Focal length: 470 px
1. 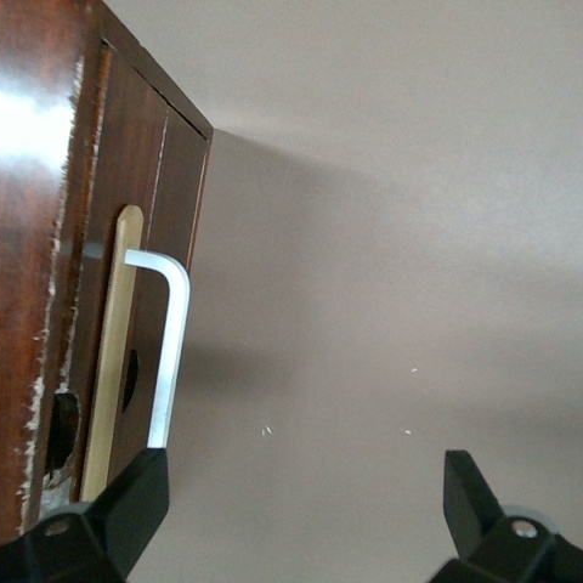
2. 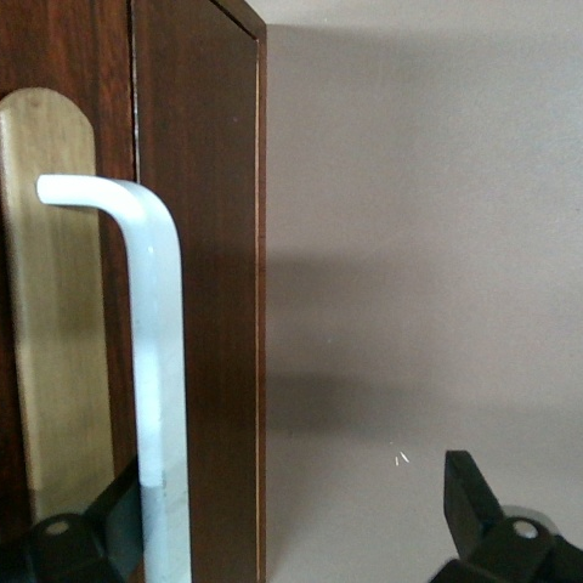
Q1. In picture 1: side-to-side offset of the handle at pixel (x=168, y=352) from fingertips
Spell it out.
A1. Left seven centimetres.

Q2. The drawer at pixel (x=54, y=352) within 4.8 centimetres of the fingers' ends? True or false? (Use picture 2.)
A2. False.

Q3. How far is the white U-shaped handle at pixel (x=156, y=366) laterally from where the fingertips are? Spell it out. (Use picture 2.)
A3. Left three centimetres.

